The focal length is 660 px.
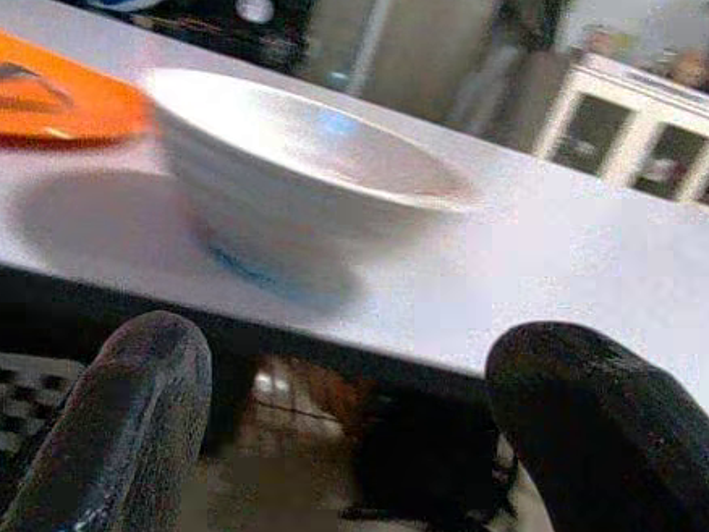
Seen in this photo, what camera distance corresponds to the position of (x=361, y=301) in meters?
0.299

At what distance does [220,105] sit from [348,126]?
0.073 m

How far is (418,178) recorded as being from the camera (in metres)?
0.330

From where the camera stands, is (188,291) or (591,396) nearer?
(591,396)

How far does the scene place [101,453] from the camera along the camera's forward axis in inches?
2.36

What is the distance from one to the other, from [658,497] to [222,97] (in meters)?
0.292

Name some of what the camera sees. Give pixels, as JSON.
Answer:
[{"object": "white bowl", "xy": [297, 157]}]

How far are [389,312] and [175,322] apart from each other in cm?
21.4

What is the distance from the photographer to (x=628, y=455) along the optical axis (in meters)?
0.070

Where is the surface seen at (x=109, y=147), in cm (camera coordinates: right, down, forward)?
(-13.6, -6.5, 35.4)

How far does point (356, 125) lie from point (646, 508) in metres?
0.308

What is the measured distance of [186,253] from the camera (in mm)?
274

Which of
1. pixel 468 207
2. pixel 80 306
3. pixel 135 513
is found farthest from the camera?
pixel 468 207

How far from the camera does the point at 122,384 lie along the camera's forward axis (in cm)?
7.0

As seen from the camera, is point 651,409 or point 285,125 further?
point 285,125

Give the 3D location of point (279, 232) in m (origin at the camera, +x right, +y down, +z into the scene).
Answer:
(-0.031, -0.014, 0.264)

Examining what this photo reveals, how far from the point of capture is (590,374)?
0.080m

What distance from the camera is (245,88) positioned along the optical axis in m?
0.335
